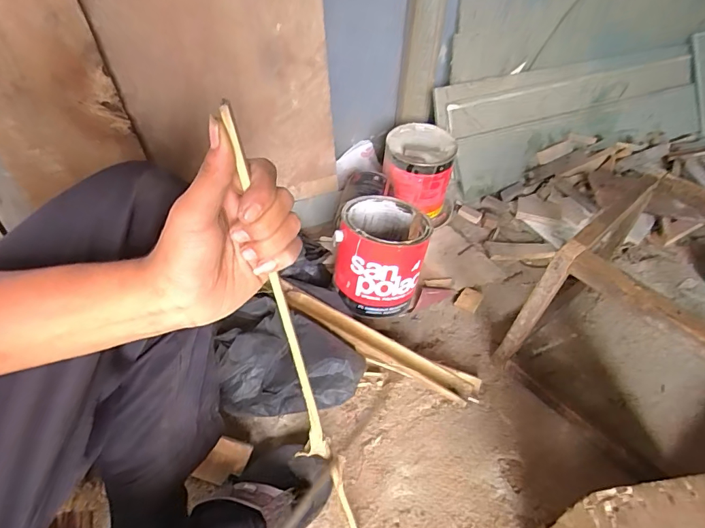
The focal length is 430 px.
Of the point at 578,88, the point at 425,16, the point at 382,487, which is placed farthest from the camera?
the point at 578,88

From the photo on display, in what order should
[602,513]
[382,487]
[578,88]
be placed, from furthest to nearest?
[578,88] > [382,487] > [602,513]

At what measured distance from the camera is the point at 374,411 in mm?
666

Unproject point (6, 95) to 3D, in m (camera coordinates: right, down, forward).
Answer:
(-0.477, -0.232, 0.599)

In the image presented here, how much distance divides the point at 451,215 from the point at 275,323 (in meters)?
0.543

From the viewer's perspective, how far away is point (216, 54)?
2.257ft

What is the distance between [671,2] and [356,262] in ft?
4.166

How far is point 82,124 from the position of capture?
664 mm

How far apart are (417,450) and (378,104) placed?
1125 millimetres

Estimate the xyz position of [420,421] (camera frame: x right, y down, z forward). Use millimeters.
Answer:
(104, 240, 663)

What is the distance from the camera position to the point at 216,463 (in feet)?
2.051

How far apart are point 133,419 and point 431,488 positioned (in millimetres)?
399

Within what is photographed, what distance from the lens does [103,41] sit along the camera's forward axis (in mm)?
649

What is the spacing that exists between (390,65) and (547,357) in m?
0.927

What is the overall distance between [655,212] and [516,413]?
24.70 inches

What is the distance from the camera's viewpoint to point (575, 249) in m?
0.541

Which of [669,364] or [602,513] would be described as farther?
[669,364]

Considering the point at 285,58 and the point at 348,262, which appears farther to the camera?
the point at 285,58

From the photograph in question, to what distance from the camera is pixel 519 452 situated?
2.091 ft

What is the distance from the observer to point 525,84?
1.077 m

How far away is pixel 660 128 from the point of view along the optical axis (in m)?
1.250

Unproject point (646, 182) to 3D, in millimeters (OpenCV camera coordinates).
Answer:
(443, -124, 656)

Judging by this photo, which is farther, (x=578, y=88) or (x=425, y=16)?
(x=578, y=88)
